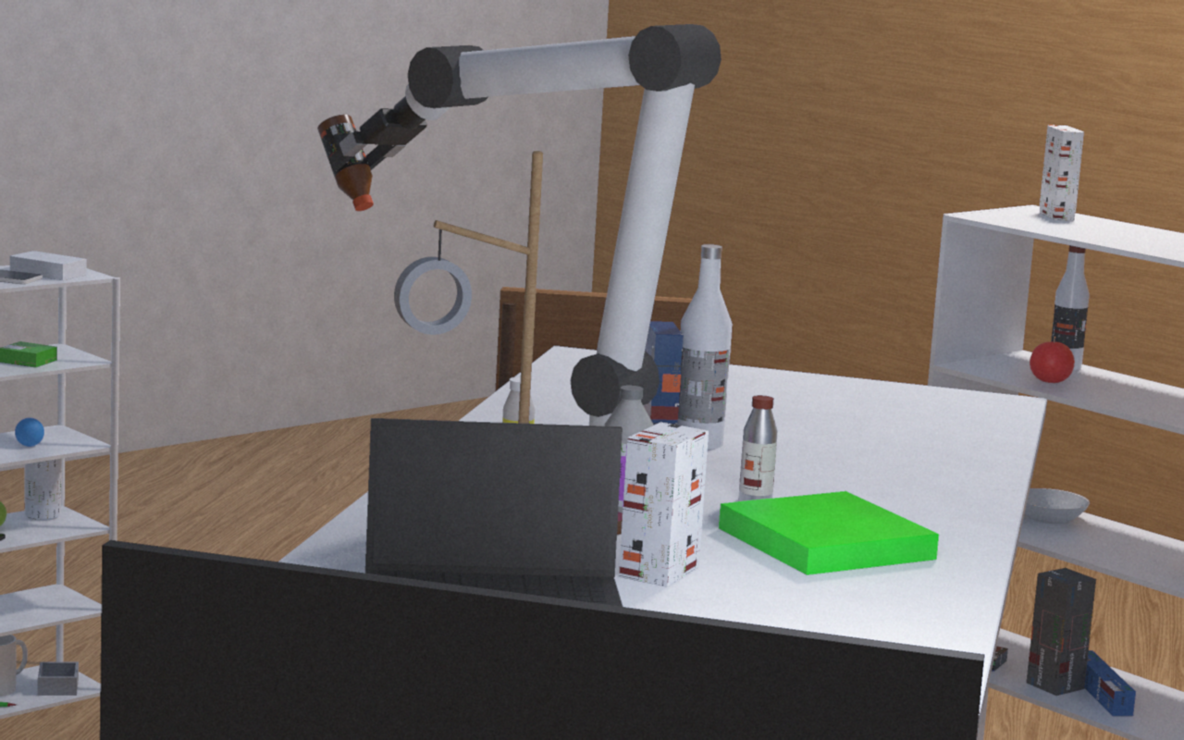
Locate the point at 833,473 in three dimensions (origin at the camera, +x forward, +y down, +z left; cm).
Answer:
(340.9, 15.0, -35.2)

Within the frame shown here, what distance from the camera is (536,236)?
3125mm

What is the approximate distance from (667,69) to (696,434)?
578 mm

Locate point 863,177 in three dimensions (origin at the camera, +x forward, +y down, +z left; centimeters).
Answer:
(671.8, -55.3, -77.9)

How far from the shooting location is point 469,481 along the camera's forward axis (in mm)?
2797

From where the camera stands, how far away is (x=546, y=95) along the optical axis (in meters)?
7.31

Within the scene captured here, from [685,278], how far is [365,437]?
1.16 metres

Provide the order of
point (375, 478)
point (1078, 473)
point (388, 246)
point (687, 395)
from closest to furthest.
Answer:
point (375, 478) < point (687, 395) < point (1078, 473) < point (388, 246)

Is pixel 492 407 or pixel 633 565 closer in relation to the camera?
pixel 633 565

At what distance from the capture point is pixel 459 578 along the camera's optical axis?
2788 millimetres

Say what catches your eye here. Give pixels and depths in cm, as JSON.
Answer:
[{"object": "bottle", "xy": [758, 451], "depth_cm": 319.6}]

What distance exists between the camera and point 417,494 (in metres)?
2.79

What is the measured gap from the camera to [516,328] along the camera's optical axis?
469.3 centimetres

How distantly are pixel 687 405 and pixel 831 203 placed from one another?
341.6 cm

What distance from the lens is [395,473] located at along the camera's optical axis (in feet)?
9.14

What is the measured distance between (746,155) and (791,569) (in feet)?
13.80

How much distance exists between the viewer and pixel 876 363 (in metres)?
6.76

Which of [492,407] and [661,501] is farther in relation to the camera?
[492,407]
